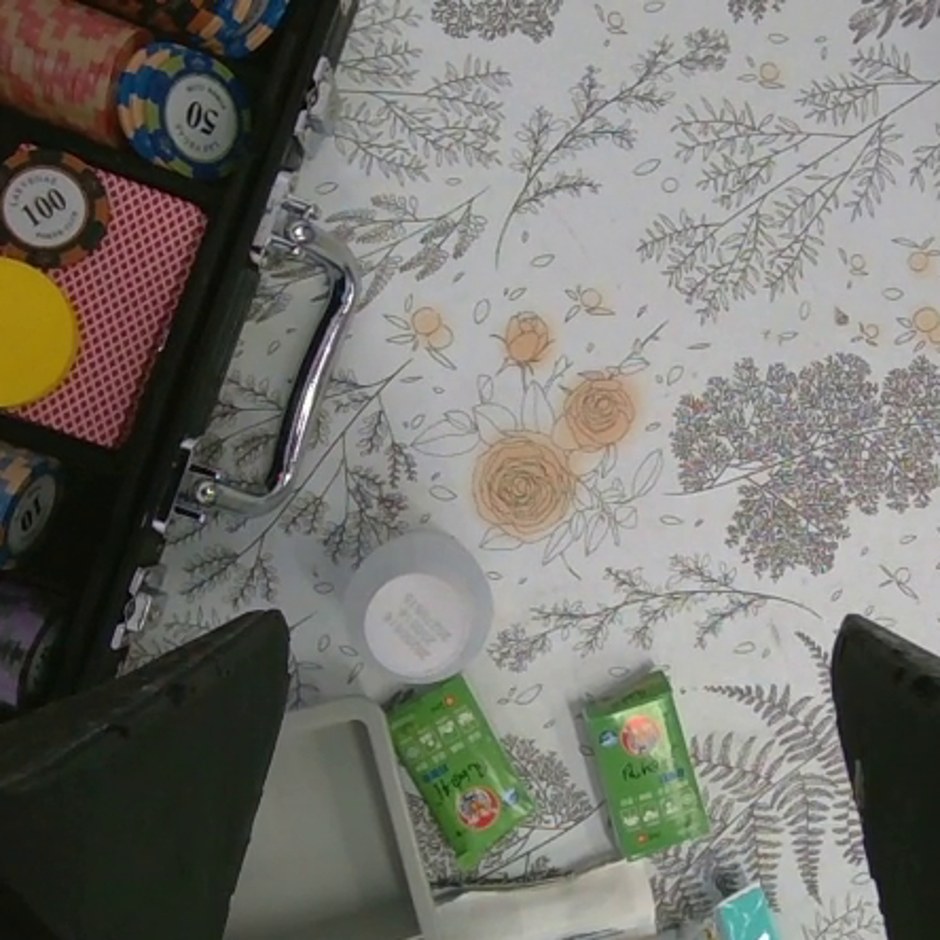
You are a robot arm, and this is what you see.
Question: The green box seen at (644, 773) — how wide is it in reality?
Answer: The green box seen at (644, 773) measures 34 millimeters across.

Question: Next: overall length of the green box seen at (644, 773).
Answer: The length of the green box seen at (644, 773) is about 61 millimeters.

